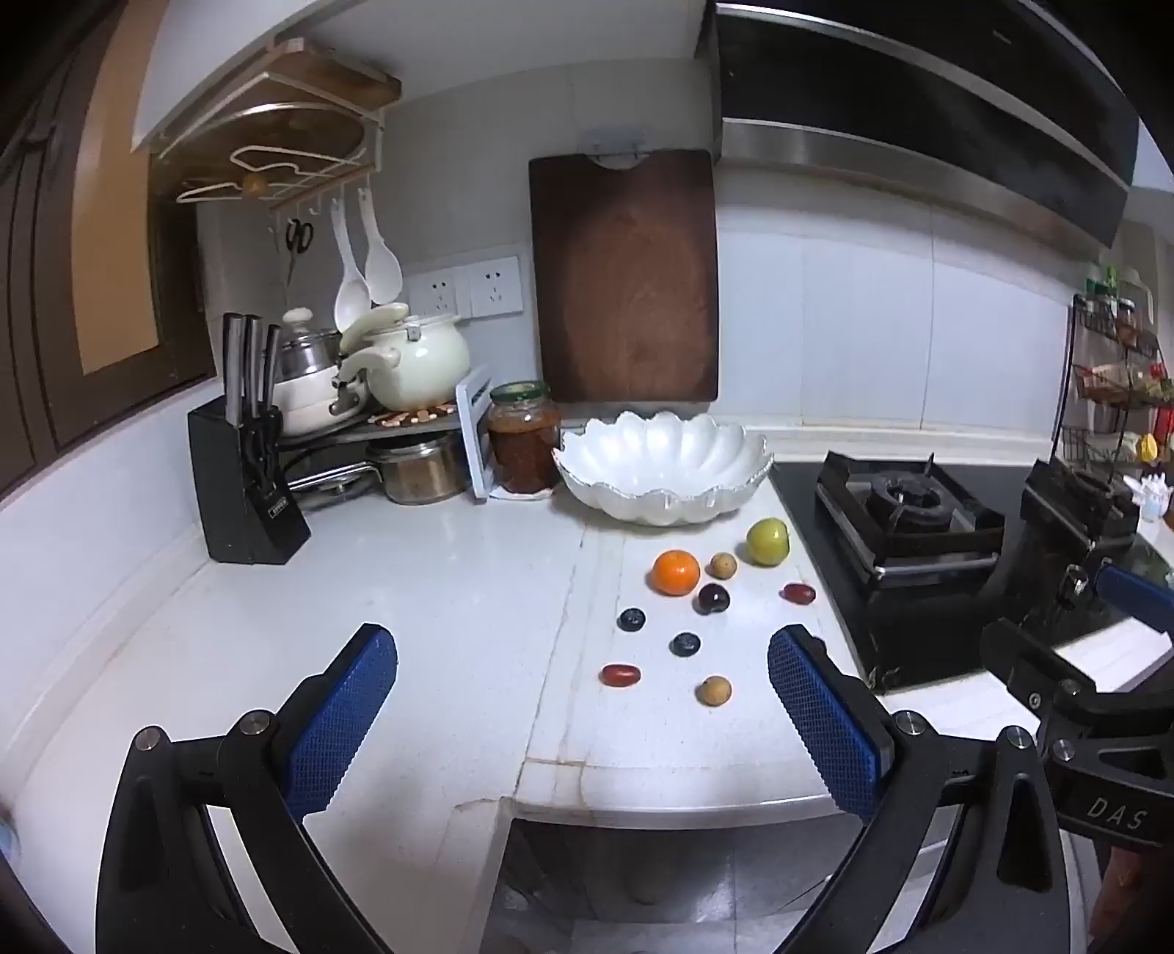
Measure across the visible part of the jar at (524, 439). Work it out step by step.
Physical size: about 9.2 cm
Endpoints: (489, 439), (557, 439)
Size in the image = 557 - 489 = 68 px
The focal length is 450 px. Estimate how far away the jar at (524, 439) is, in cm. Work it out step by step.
Distance from the camera = focal length * physical size / size in the image = 450 * 9.2 / 68 = 60.9 cm
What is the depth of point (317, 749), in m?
0.068
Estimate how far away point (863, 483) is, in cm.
55.8
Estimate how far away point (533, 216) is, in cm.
56.9
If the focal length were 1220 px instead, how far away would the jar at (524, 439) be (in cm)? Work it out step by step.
Distance from the camera = focal length * physical size / size in the image = 1220 * 9.2 / 68 = 165.1 cm
